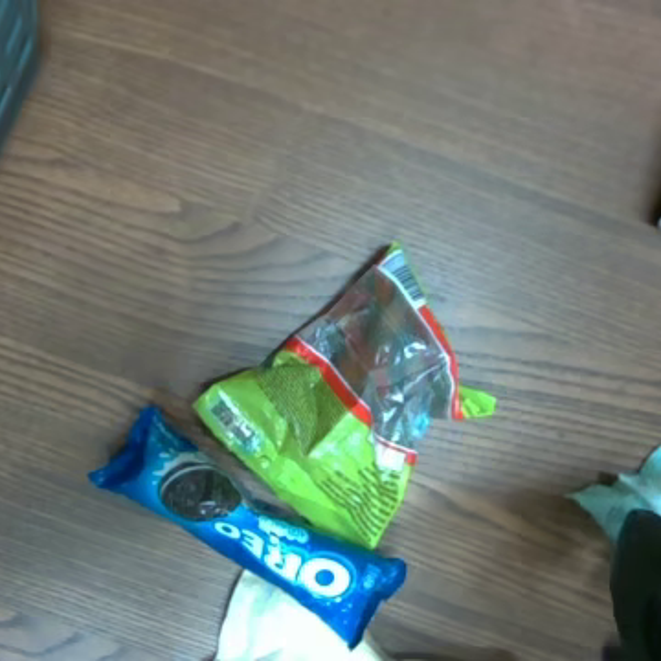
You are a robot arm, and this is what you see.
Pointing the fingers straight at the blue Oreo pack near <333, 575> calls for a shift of 3 centimeters right and 21 centimeters down.
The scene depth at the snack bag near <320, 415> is 36 centimeters.
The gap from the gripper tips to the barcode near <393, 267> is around 29 centimeters.
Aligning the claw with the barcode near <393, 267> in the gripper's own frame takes 6 centimeters right and 5 centimeters down.
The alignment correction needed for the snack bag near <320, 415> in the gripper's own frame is 2 centimeters right and 13 centimeters down.
